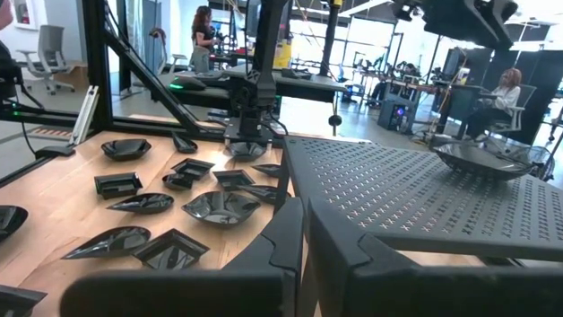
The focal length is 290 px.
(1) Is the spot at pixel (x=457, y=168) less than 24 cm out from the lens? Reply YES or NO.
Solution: NO.
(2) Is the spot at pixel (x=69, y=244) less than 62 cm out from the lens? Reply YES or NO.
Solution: YES.
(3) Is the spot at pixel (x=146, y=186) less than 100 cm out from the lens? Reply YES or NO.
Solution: YES.
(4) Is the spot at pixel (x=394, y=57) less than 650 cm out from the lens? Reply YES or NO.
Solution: YES.
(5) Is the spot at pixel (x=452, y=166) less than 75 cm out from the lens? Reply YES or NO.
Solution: YES.
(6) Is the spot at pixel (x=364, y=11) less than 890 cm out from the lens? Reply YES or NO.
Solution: YES.
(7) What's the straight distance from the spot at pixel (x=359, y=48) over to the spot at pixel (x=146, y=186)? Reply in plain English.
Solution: I get 432.5 cm.
